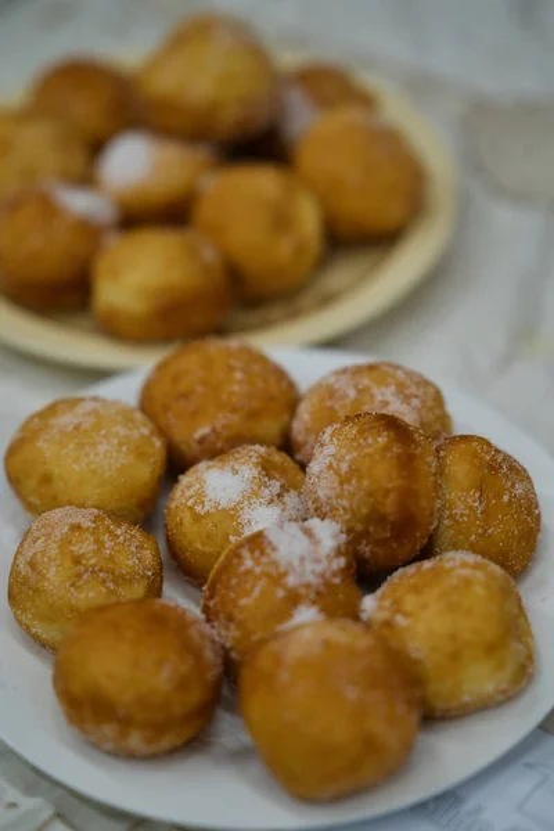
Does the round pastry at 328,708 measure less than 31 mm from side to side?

no

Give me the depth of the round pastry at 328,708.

433 mm

